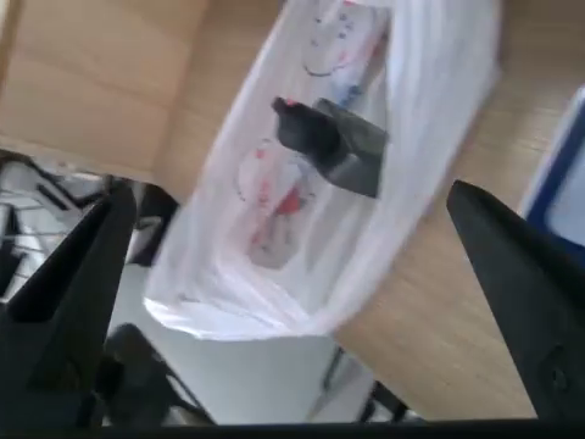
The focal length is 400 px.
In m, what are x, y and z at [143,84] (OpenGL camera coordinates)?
(-0.233, 0.211, -0.603)

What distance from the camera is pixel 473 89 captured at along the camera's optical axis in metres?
0.32

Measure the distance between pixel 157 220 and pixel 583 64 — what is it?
1.56 metres

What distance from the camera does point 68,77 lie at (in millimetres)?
538

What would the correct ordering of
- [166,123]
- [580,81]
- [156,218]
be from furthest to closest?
[156,218], [166,123], [580,81]

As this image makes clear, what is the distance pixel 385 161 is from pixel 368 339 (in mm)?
146

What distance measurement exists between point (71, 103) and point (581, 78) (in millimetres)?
586

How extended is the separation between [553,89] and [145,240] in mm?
1549

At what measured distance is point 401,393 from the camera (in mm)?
315

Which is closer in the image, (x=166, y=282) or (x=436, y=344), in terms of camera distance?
(x=436, y=344)

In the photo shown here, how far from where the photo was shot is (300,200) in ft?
1.31

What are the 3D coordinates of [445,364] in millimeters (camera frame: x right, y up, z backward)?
(109, -104, -297)

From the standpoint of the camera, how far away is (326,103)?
1.023ft

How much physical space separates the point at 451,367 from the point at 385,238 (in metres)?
0.11

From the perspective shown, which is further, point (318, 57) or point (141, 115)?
point (141, 115)

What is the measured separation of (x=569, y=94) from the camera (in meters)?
0.28

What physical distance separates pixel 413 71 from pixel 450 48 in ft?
0.13

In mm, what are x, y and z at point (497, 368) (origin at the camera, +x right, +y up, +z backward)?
(136, -99, -277)

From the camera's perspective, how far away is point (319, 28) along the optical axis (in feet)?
1.19

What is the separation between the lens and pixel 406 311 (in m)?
0.32

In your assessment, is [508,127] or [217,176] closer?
[508,127]

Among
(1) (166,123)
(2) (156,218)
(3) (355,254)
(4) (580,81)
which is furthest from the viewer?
(2) (156,218)

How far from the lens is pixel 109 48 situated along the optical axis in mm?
552
